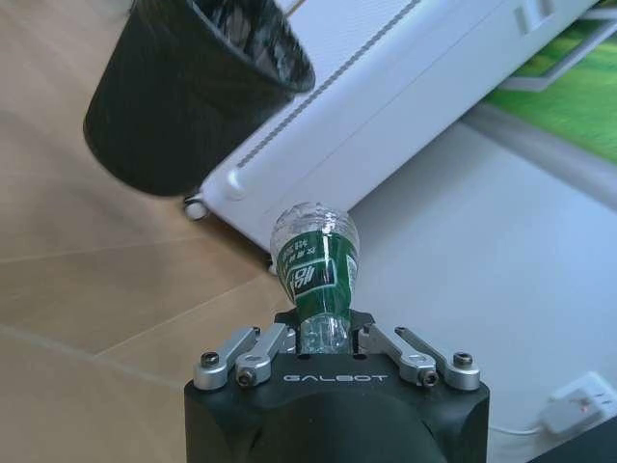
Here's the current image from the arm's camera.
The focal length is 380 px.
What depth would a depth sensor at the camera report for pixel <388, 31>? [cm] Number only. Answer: 73.9
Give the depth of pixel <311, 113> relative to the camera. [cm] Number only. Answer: 79.1
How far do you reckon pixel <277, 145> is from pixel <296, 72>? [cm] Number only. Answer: 29.8
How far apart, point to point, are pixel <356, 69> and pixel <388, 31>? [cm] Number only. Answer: 9.4
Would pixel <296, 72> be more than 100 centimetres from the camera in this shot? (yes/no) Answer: No.
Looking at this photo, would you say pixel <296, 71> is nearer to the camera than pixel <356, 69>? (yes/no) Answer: Yes.
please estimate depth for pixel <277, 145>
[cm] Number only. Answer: 81.4
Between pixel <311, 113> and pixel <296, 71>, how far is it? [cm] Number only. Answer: 27.1
